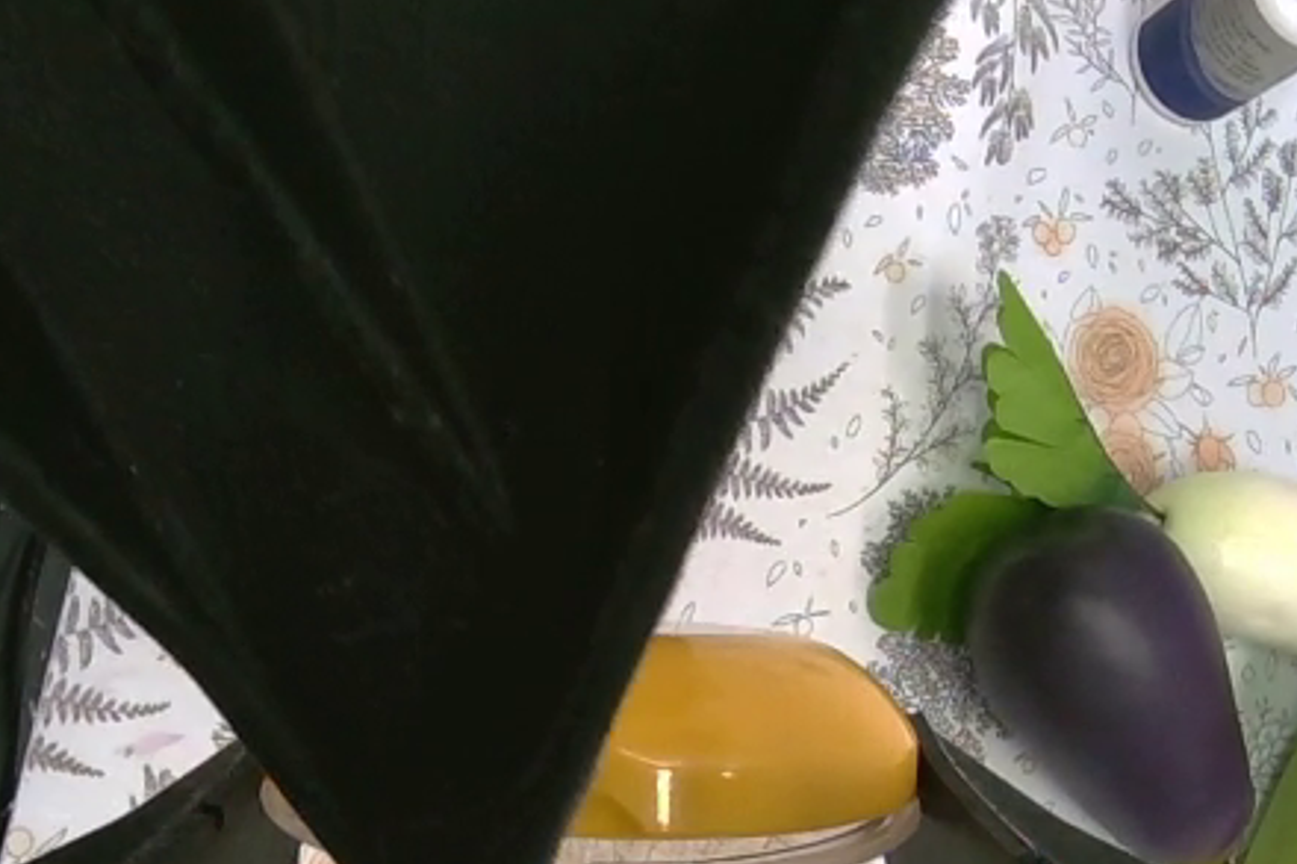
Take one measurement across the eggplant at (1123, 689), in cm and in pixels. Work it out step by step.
Real span ~ 7.0 cm
Endpoints: (1001, 720), (1224, 664)
Apparent span = sqrt((1224 - 1001)**2 + (720 - 664)**2) = 230 px
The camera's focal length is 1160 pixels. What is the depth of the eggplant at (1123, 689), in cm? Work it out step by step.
Distance from the camera = focal length * real span / apparent span = 1160 * 7.0 / 230 = 35.3 cm
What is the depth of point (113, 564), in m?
0.069
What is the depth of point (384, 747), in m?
0.079
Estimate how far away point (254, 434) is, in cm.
6.8
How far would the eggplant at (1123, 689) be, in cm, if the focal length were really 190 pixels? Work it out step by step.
Distance from the camera = focal length * real span / apparent span = 190 * 7.0 / 230 = 5.8 cm
